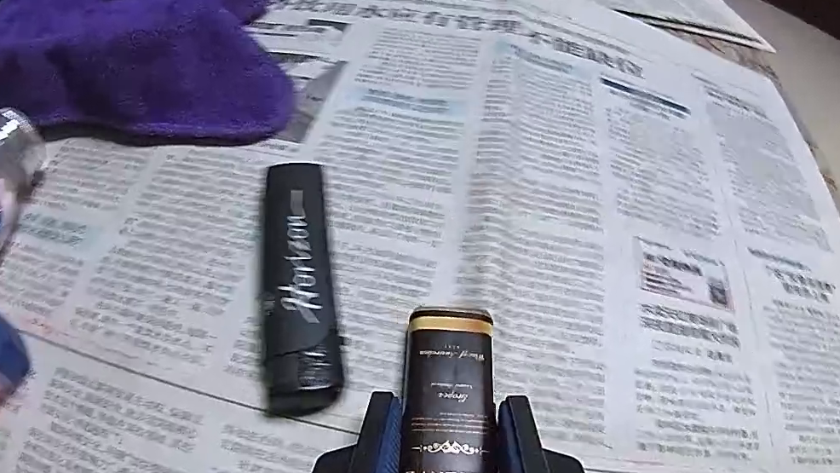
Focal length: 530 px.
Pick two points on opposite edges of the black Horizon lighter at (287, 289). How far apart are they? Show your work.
Actual size ≈ 2.0 cm
Edges: (259, 291), (333, 287)
Apparent size = √((333 − 259)² + (291 − 287)²) = 74 px
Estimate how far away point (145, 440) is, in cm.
11.5
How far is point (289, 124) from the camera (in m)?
0.19
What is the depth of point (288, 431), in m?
0.12
